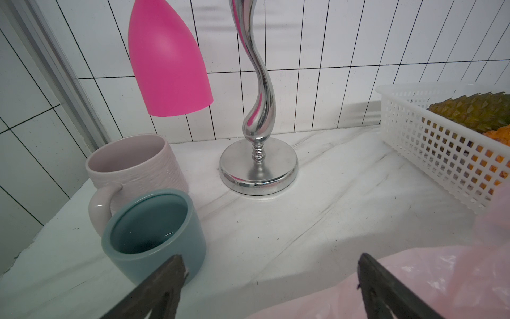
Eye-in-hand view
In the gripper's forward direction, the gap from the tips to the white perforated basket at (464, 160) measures 15.8 centimetres.
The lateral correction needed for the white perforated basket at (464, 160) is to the right.
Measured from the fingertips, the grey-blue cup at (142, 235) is 15.2 centimetres away.
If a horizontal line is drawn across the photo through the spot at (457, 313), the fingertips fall above it.
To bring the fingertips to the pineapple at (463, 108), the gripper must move 33.1 centimetres to the right, 2.7 centimetres up and 23.9 centimetres forward.
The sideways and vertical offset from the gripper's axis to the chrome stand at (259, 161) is 0.7 centimetres to the left and 5.2 centimetres down.
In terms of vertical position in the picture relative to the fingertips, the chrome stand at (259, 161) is further up.
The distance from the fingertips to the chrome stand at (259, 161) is 21.7 centimetres.
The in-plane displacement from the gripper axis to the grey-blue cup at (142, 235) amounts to 12.4 centimetres to the left and 5.8 centimetres down.
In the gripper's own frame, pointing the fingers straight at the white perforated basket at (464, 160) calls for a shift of 27.9 centimetres to the right and 2.3 centimetres down.
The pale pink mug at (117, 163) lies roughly 23.4 centimetres from the fingertips.
